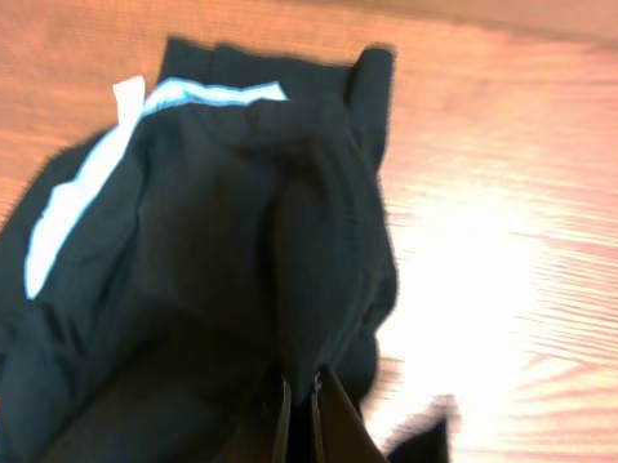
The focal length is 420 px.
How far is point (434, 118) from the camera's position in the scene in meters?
0.34

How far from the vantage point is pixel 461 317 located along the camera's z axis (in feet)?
1.06

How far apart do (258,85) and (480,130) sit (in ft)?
0.60

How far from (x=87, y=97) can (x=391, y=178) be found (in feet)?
0.89

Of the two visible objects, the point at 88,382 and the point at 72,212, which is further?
the point at 72,212

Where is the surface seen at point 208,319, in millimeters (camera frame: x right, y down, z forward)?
(-73, 63, 301)

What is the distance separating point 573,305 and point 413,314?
122mm

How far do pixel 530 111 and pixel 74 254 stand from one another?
1.246 ft

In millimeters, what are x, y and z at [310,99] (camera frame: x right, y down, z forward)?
(1, -104, 333)

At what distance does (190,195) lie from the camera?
315 mm

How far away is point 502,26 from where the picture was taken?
1.138 feet

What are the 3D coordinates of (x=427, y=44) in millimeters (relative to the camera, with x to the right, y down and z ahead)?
(99, -156, 351)

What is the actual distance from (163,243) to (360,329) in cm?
16.0

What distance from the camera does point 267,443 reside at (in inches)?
2.33

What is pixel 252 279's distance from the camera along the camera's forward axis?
305 millimetres

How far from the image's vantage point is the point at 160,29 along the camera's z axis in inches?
14.36

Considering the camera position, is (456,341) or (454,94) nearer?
(456,341)

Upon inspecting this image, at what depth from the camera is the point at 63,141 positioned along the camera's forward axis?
0.36m

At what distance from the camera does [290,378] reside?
8.2 centimetres

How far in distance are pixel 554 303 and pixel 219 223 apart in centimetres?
26.1
